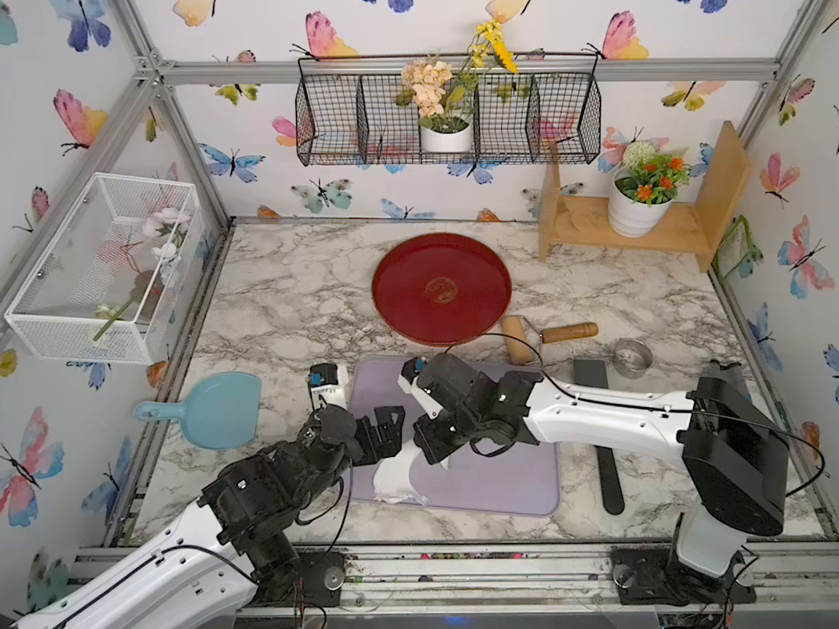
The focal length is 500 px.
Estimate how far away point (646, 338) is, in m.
1.023
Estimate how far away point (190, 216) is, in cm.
78.7
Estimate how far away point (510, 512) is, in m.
0.812
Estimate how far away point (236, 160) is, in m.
1.144
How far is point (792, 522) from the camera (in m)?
0.808
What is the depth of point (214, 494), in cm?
53.6
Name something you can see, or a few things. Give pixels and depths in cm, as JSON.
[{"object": "teal plastic scoop", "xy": [219, 410], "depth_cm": 93.4}, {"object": "red round tray", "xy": [439, 288], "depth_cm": 110.2}, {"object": "pink artificial flower stem", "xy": [164, 224], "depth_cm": 77.7}, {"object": "orange flower plant", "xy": [654, 177], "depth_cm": 99.6}, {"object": "white ribbed flower pot", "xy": [628, 218], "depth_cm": 105.0}, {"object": "wooden shelf", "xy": [695, 228], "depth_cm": 112.1}]
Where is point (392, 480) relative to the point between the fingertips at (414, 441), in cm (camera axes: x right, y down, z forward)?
-3.9, 7.3, 2.2
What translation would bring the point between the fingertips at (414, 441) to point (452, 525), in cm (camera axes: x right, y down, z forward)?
6.0, 13.0, -1.3
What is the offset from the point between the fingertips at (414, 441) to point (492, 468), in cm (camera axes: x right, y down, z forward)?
13.1, 6.0, 3.9
